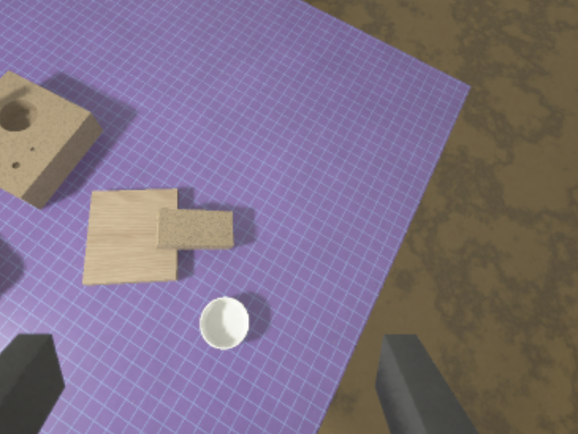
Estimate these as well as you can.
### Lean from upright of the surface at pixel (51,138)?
90 degrees

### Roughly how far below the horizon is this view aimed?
72 degrees

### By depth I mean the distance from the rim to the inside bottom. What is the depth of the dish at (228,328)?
2.0 cm

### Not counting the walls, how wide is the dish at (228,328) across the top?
5.2 cm

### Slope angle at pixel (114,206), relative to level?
0 degrees

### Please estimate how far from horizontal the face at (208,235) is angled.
15 degrees

